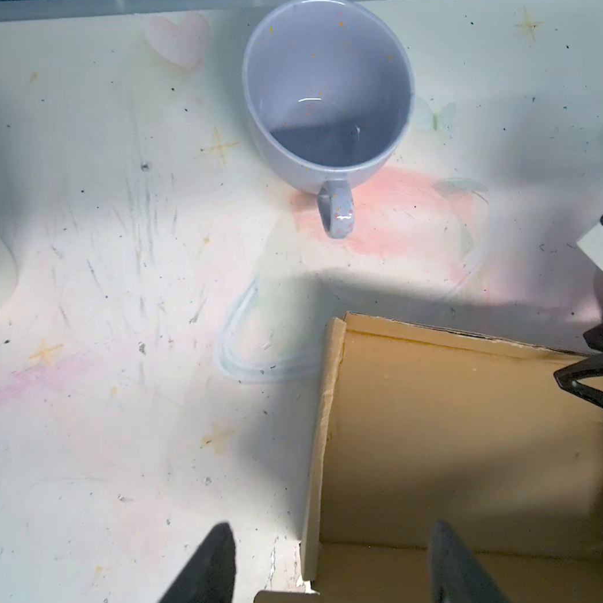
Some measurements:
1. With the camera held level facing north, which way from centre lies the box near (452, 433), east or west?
east
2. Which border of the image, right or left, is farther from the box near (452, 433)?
left
